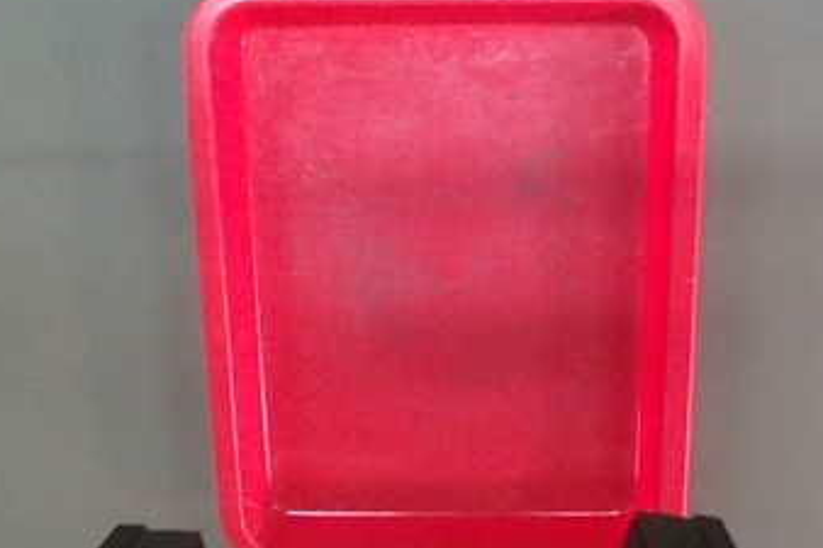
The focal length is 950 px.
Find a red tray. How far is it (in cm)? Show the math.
Position in the image: (449, 169)
Edge pixels: (200, 275), (695, 275)
Size in pixels = 695 - 200 = 495 px
Actual size: about 26.4 cm
Distance = focal length * actual size / size in pixels = 950 * 26.4 / 495 = 50.7 cm
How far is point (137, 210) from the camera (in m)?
0.528
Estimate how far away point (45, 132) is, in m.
0.519
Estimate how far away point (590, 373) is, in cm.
54.2
